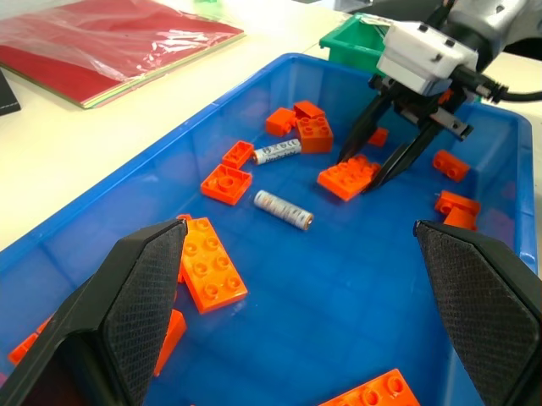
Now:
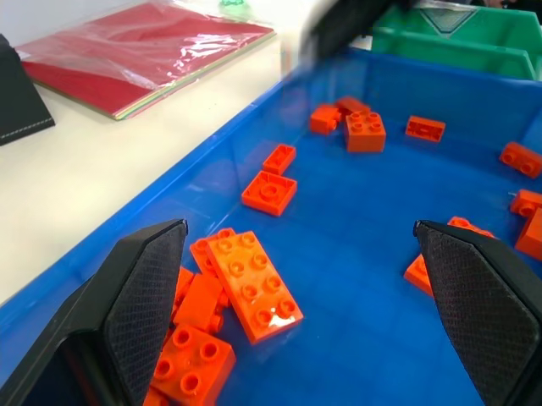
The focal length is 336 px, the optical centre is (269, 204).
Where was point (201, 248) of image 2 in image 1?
hidden
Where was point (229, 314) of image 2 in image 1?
[181, 287]
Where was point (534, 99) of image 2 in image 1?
[460, 114]
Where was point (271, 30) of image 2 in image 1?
[241, 31]
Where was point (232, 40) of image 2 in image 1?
[203, 38]
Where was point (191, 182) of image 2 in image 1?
[154, 171]
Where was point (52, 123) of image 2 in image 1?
[18, 108]
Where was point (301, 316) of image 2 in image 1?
[245, 291]
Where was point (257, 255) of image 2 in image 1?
[209, 237]
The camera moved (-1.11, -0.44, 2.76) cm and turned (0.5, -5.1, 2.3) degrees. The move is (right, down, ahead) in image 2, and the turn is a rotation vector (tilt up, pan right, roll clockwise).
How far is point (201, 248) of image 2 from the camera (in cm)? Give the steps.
In image 1: hidden, so can't triangulate
Estimated depth: about 20.5 cm
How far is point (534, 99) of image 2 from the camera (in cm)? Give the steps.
In image 1: (460, 114)
Lens distortion: small
With the camera's turn undone = (460, 114) rotated by (-0.5, 5.1, -2.3) degrees = (497, 103)
Shift in x = 497 - 534 = -37 px
Pixels from centre = 497 - 269 = 228 px
Depth = (focal length * move right - pixels from centre * move ahead) / shift = (336 * (-1.11) - 228 * 2.76) / (-37) = (-372.96 - 629.28) / (-37) = -1002.24 / (-37) = 27.1 cm
